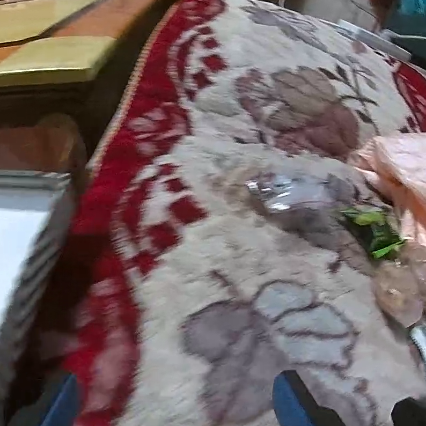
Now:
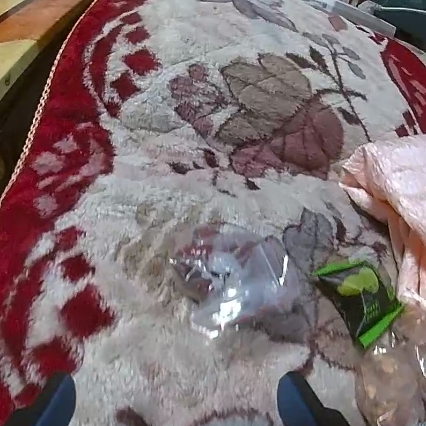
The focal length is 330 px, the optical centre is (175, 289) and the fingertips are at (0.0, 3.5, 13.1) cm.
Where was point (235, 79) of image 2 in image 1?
[281, 82]
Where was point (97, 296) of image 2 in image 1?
[194, 202]
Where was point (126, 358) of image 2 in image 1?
[216, 238]
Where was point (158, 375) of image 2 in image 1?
[238, 250]
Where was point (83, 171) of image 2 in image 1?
[171, 133]
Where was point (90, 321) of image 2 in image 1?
[189, 215]
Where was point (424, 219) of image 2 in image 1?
[417, 181]
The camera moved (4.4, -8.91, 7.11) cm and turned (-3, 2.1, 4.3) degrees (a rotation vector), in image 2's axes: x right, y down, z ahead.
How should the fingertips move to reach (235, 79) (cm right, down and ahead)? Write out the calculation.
Match in image 1: (281, 82)
Lens distortion: too large to triangulate
Depth ~ 24.8 cm
Right of the camera ~ 5.4 cm
Down from the camera ~ -18.8 cm
From the fingertips = (right, down, depth) - fingertips = (5.4, -18.8, 24.8) - (0.0, 3.5, 13.1) = (5.4, -22.3, 11.7) cm
Would closing now pinch that exact spot? no
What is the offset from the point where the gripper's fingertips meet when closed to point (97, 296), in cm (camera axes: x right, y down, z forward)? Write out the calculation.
Match in image 1: (194, 202)
Lens distortion: small
With the camera's turn undone = (194, 202) rotated by (3, -2.1, -4.3) degrees = (175, 183)
Parallax in y = 183 - 296 = -113 px
Pixels from centre = 183 - 289 = -106 px
Depth = (focal length * move down - pixels from centre * move ahead) / parallax = (330 * (-8.91) - (-106) * 7.11) / (-113) = (-2940.3 - (-753.66)) / (-113) = -2186.64 / (-113) = 19.4 cm
Right of the camera = (x - centre x) * depth / focal length = (97 - 175) * 19.4 / 330 = -4.6 cm
Down from the camera = (y - centre y) * depth / focal length = (296 - 289) * 19.4 / 330 = 0.4 cm
From the fingertips = (right, down, depth) - fingertips = (-4.6, 0.4, 19.4) - (0.0, 3.5, 13.1) = (-4.6, -3.1, 6.3) cm
Would closing now pinch that exact spot? no
